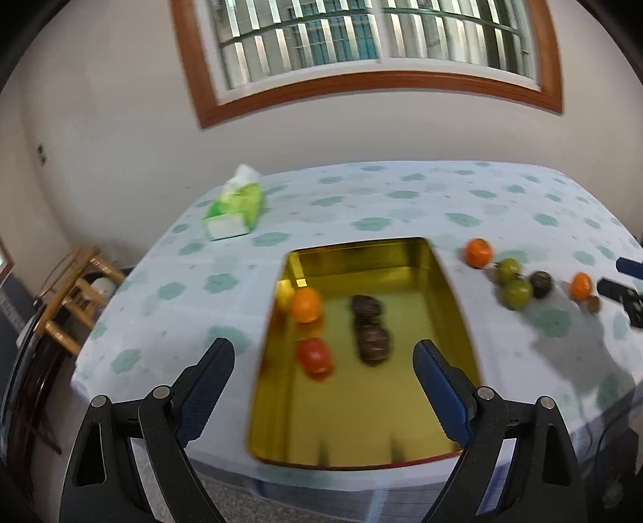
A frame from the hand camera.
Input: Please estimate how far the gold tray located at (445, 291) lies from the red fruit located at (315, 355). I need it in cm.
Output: Around 14.2 cm
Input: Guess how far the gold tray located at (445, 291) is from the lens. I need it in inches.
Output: Around 8.9 in
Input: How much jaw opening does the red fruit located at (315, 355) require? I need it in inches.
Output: Around 1.2 in
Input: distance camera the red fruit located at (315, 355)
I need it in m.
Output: Around 0.215 m
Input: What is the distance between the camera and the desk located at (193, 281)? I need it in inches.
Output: Around 14.7 in
